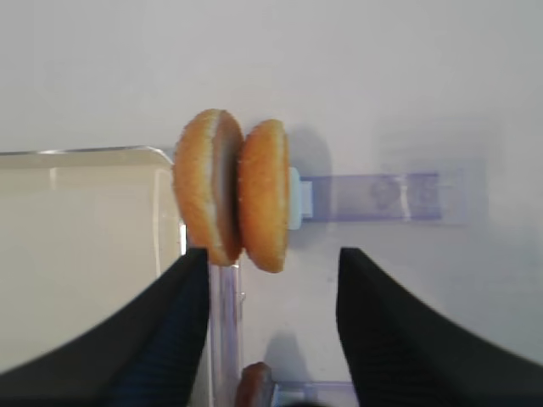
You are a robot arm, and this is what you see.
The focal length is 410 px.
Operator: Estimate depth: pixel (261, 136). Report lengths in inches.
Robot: 9.1
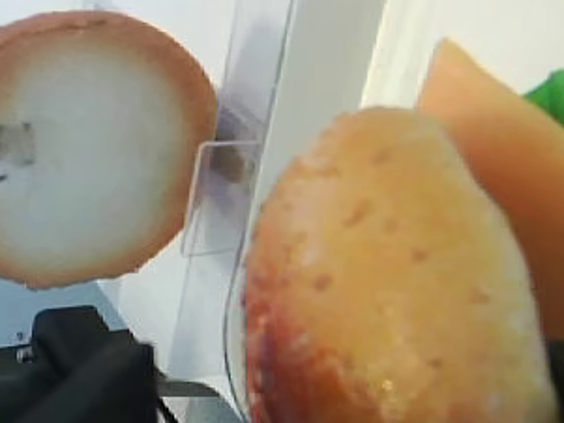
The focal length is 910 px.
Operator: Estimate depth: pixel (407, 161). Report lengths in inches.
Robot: 4.5
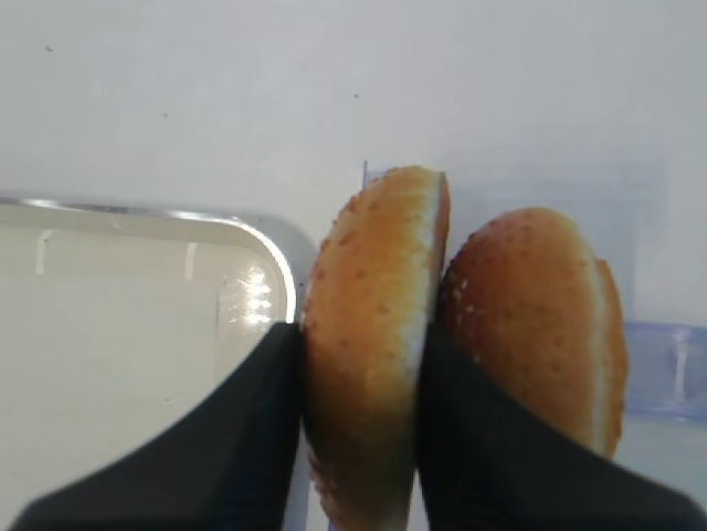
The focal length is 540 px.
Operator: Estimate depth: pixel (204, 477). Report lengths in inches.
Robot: 2.5
